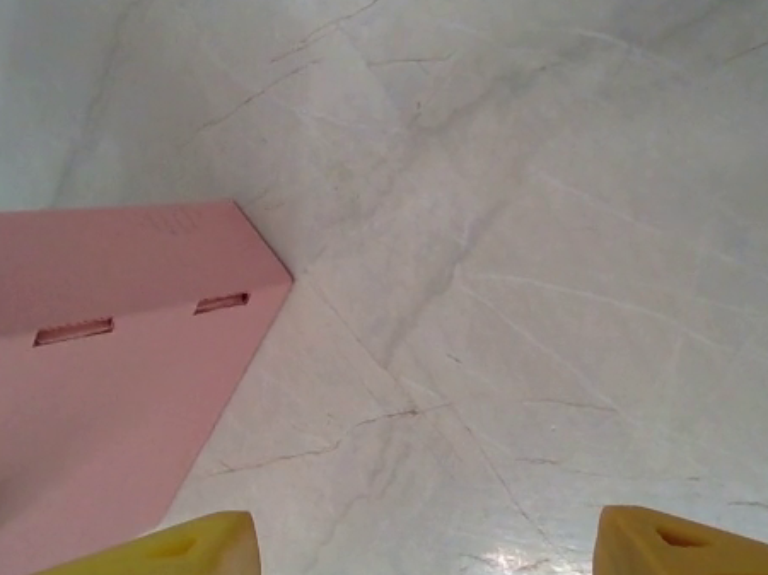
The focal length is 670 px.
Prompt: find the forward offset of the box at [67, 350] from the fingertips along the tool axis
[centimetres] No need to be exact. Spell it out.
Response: Seven centimetres

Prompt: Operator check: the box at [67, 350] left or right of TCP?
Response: Left

